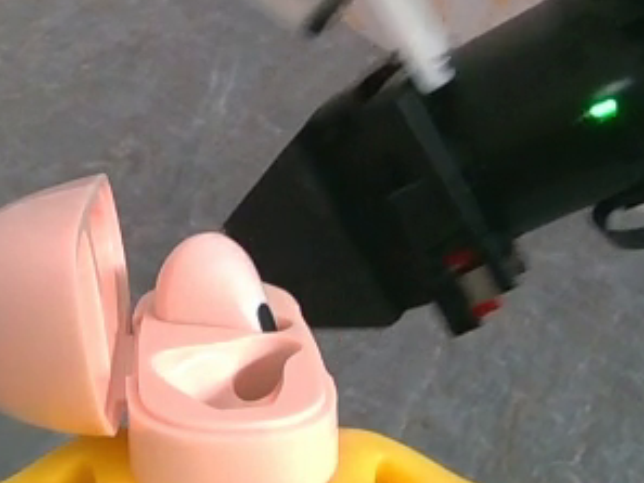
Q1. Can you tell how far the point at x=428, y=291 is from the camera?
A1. 22.6 cm.

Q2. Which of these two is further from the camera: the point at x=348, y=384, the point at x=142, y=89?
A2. The point at x=142, y=89.

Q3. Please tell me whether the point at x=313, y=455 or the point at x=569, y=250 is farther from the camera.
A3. The point at x=569, y=250.

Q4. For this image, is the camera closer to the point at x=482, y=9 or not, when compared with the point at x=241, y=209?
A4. No.

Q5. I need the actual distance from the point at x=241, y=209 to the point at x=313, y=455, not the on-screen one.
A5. 17.0 cm.

